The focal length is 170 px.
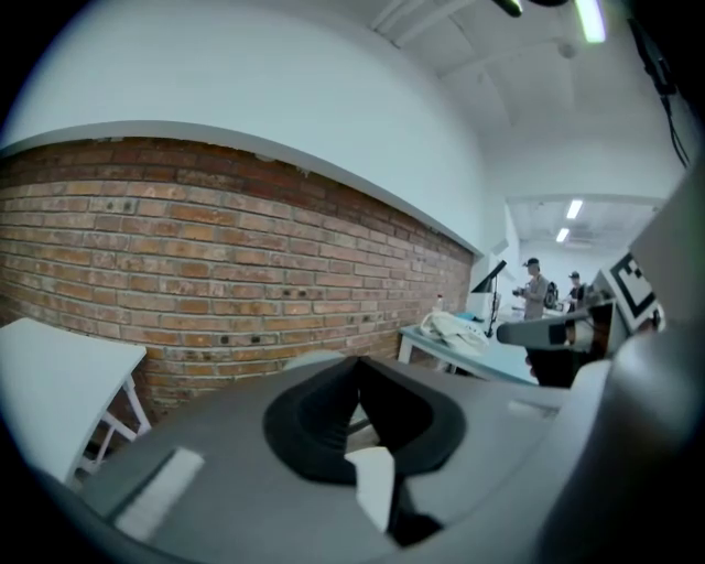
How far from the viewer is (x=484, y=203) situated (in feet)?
4.853

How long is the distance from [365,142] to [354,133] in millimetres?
57

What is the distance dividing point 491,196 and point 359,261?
6.164 ft

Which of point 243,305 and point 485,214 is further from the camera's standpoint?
point 485,214

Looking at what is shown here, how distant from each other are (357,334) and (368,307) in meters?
0.146

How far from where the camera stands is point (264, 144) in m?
0.388

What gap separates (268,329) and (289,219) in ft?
1.368

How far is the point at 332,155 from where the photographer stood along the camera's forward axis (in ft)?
1.594

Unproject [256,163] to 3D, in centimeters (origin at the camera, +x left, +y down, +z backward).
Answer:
(34.7, -40.2, -46.5)

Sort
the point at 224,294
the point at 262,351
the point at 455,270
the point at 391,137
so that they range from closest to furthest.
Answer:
the point at 224,294 < the point at 262,351 < the point at 391,137 < the point at 455,270

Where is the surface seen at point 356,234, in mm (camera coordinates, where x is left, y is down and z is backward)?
(-6, -199, -740)

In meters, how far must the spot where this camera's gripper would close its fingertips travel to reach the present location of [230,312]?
0.575

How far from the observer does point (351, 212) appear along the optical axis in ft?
2.341

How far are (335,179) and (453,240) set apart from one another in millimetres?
1191

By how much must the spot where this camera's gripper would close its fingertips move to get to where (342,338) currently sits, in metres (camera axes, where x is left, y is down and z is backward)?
(0.070, 0.237, -0.649)

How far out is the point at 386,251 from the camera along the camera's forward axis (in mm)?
860

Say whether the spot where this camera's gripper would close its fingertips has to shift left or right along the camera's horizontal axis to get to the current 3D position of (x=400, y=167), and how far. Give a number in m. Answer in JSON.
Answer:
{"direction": "right", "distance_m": 0.202}

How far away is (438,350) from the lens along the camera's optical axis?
0.776m

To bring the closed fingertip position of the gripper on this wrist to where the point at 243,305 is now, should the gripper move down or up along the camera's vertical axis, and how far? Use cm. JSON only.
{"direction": "down", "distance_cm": 4.4}

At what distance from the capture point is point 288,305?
601 mm

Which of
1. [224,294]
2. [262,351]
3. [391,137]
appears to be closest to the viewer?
[224,294]

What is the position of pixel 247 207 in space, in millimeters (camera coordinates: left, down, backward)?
(363, -236, -478)

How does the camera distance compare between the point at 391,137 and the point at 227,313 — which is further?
the point at 391,137

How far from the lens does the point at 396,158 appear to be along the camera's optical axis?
0.654 m

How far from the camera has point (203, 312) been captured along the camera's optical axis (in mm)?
430

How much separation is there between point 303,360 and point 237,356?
26.5 cm

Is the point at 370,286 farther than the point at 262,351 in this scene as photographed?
Yes
